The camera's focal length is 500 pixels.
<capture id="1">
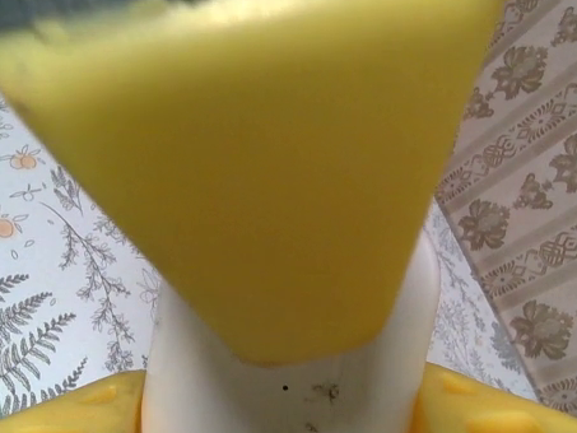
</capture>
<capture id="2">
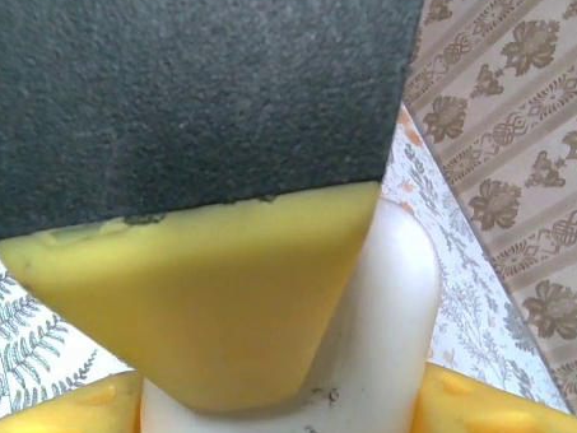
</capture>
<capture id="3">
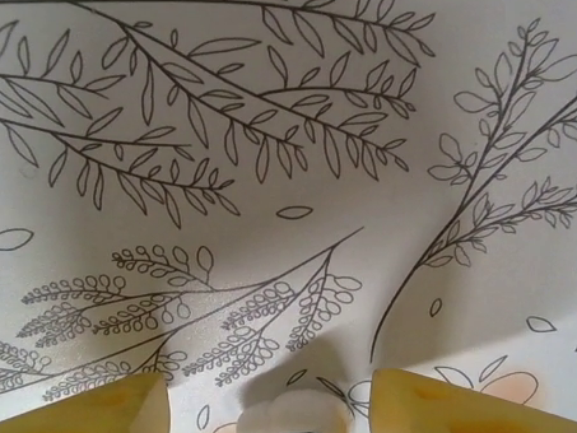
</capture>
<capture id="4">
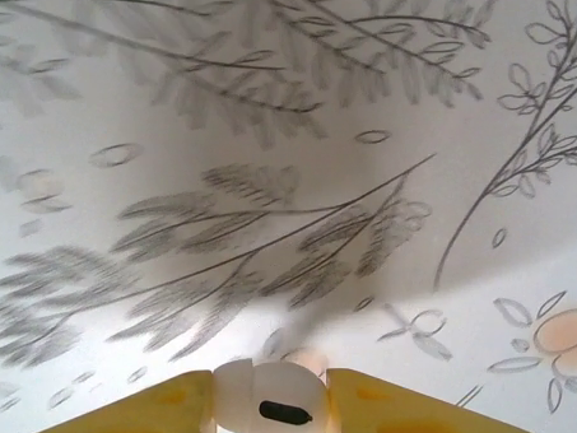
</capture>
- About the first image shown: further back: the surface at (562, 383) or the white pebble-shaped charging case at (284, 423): the surface at (562, 383)
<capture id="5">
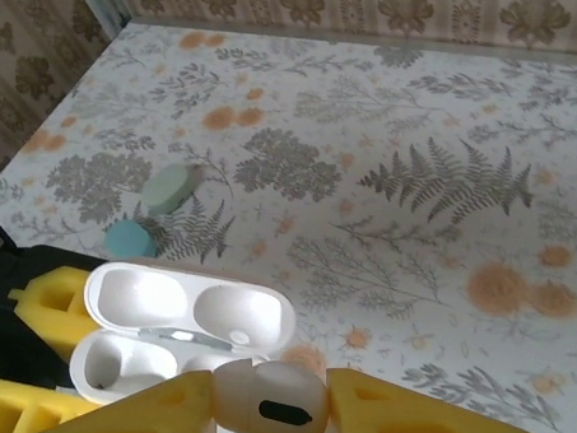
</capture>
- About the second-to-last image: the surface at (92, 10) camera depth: 80 mm
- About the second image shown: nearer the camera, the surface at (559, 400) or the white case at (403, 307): the white case at (403, 307)
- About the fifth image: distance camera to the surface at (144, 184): 575 mm
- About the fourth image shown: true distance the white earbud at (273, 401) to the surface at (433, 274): 42 mm
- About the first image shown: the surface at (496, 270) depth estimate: 635 mm
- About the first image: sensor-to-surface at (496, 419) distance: 73 mm
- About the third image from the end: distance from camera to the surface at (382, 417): 87 mm
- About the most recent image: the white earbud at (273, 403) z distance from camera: 86 mm
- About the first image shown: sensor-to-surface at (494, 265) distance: 636 mm
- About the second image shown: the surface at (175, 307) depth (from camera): 53 mm
